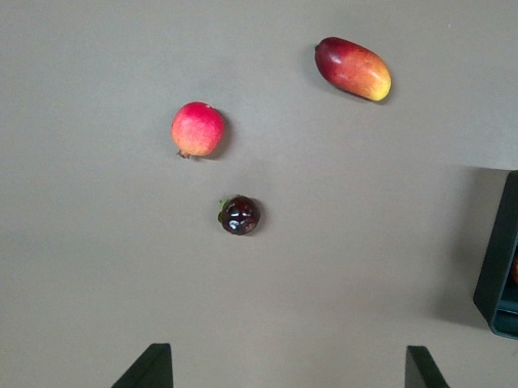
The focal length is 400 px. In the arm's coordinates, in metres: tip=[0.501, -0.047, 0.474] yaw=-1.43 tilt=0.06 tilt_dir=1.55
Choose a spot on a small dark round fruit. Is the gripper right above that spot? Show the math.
Small dark round fruit: at (239, 217)
Spot straight below the gripper: (324, 231)
Error right in the picture: about -0.124 m
Error up in the picture: about 0.028 m
Picture right, in the arm's axes = (cos(yaw), sin(yaw)) = (cos(-1.43), sin(-1.43)) = (0.140, -0.990)
Picture up, in the arm's axes = (-sin(yaw), cos(yaw)) = (0.990, 0.140)
Move = error right * picture right + error up * picture up = -0.124 * (0.140, -0.990) + 0.028 * (0.990, 0.140) = (0.010, 0.127) m
Goal = tip + move = (0.501, -0.047) + (0.010, 0.127) = (0.511, 0.080) m
Length of the move = sqrt(0.010^2 + 0.127^2) = 0.127 m
Lined up (within 0.02 m)? 0.127 >= 0.02, so no
